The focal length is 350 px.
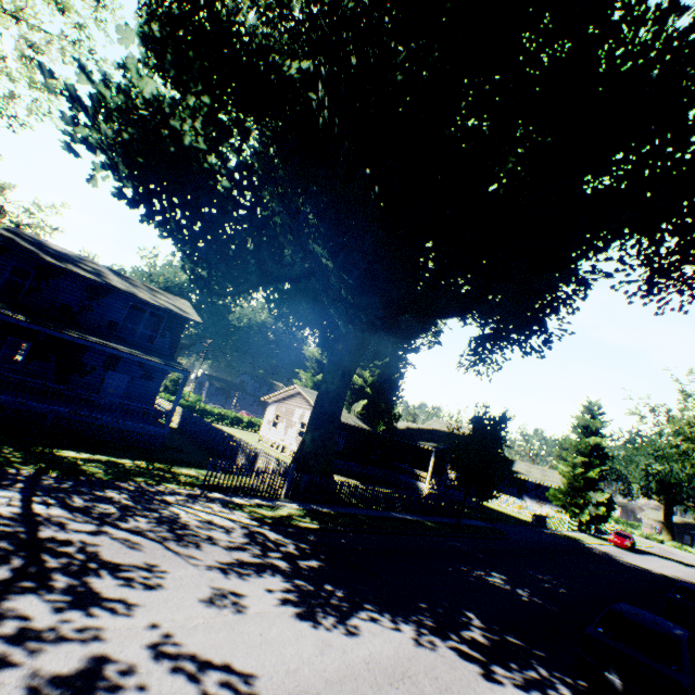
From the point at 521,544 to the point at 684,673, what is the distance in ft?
57.0

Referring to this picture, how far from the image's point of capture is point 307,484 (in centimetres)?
1705

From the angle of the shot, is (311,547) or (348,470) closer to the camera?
(311,547)

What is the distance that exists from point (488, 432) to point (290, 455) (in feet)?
60.4

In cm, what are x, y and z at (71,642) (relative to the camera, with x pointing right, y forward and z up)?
(-388, 488, -414)

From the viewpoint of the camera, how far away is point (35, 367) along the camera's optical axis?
19.4 m

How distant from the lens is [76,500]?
9438 millimetres

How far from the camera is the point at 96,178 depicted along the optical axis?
1370 cm

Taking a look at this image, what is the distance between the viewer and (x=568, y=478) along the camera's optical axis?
4191cm

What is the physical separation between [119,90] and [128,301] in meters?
13.4

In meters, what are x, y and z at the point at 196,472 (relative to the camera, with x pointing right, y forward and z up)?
(-7.17, 16.45, -5.94)

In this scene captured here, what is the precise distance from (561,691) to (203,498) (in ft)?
37.1

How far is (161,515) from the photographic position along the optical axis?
10.2m

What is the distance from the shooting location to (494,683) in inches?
268

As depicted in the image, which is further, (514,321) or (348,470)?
(348,470)

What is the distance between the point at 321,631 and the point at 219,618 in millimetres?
1993

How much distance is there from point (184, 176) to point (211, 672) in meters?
15.7

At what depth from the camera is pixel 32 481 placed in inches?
388

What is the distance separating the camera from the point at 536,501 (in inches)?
1890

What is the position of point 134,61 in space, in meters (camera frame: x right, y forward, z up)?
(-7.07, 11.52, 9.48)

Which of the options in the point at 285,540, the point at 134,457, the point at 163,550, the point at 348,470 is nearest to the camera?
the point at 163,550

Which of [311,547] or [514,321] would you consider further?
[514,321]

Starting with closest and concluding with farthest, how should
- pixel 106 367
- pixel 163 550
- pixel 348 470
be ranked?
pixel 163 550 < pixel 106 367 < pixel 348 470
